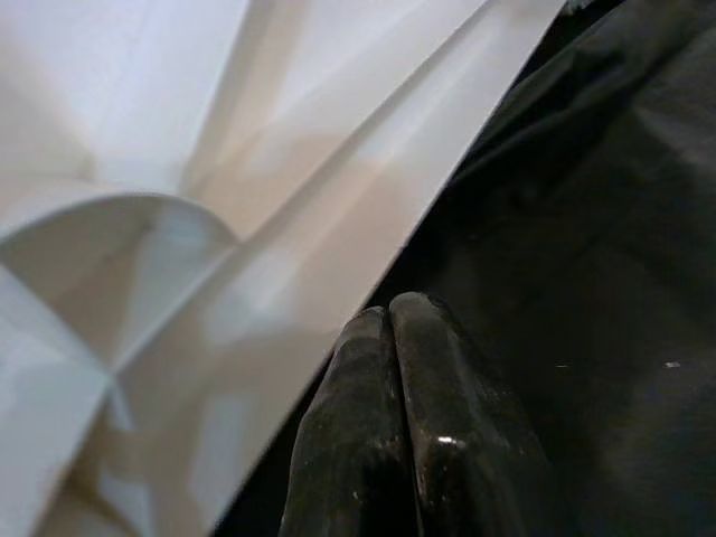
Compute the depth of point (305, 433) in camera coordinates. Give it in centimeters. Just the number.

6.6

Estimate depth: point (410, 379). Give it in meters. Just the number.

0.066

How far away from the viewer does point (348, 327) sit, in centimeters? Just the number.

8.7

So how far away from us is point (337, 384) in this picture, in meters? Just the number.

0.069

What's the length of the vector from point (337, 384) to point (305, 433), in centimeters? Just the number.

0.8

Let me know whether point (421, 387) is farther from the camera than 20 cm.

No.

